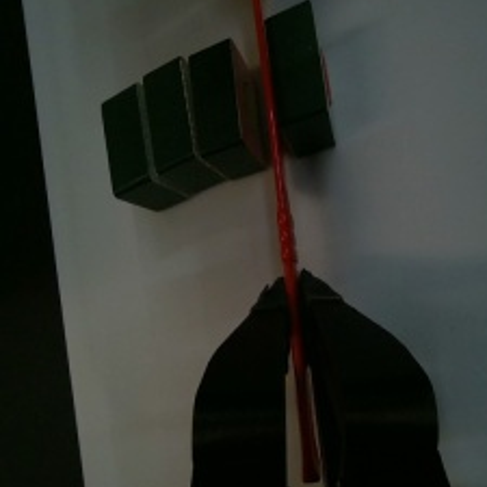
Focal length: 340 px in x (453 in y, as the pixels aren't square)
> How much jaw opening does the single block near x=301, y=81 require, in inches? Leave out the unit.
0.8
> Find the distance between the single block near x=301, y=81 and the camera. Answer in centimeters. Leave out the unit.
13.7
